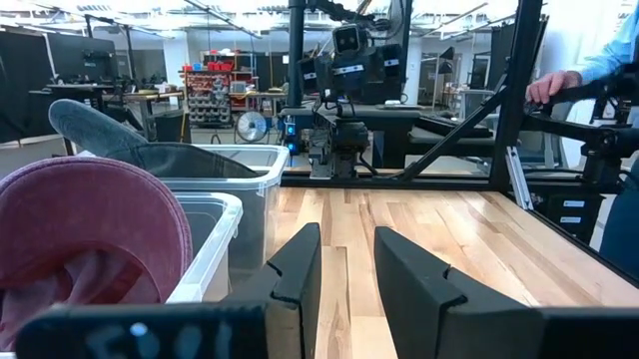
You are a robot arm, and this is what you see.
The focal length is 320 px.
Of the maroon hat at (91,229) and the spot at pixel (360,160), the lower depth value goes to the maroon hat at (91,229).
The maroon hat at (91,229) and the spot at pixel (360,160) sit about 62.4 cm from each other.
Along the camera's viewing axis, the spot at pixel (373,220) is 58.8 cm out.
